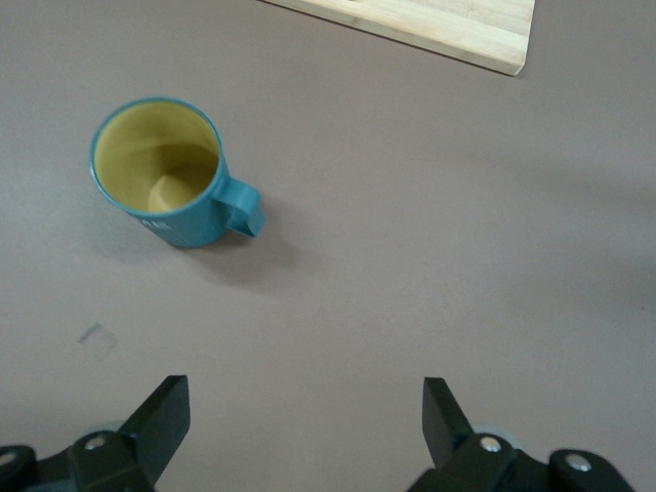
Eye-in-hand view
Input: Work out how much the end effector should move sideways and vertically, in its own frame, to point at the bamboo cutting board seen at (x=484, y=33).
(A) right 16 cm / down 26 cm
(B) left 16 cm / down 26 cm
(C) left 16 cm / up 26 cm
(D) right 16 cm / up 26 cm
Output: D
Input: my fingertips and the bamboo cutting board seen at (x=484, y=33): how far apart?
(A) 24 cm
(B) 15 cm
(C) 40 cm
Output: C
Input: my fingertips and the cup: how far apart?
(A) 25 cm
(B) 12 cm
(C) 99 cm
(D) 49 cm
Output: A
